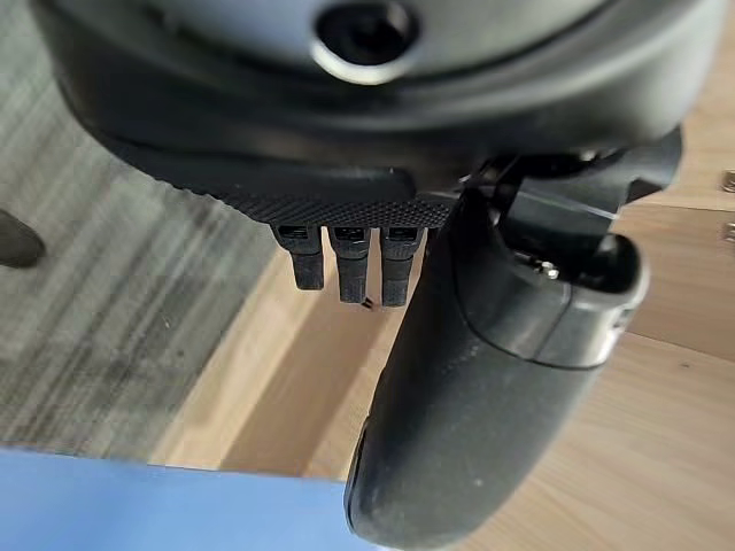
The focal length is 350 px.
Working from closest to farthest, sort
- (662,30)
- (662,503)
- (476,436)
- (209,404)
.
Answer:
1. (662,30)
2. (476,436)
3. (662,503)
4. (209,404)

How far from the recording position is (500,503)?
8.1 centimetres

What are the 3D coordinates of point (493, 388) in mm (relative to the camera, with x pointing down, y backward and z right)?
(18, -62, 19)

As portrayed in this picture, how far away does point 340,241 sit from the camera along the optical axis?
0.133m

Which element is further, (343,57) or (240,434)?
(240,434)

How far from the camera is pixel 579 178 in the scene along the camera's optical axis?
0.051 m

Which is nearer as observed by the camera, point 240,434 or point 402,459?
point 402,459

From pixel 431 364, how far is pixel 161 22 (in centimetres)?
6.2

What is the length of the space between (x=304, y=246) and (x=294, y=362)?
18.87 inches

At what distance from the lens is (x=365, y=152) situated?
4.9cm

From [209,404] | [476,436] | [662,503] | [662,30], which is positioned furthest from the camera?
[209,404]

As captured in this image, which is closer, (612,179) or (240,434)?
(612,179)

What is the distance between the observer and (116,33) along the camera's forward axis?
1.56 inches

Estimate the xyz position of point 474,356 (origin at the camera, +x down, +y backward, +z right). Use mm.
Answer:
(12, -60, 16)

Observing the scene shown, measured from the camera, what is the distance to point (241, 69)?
42 mm

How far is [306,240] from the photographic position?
0.134 metres

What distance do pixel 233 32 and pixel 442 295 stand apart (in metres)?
0.047

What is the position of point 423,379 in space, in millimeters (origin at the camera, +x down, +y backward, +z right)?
(17, -68, 8)

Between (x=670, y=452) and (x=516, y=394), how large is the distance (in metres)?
0.436

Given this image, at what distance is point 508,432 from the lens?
66 mm

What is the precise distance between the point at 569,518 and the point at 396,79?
0.493 meters

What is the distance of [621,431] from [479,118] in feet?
1.564

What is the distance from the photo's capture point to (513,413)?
6.4 cm
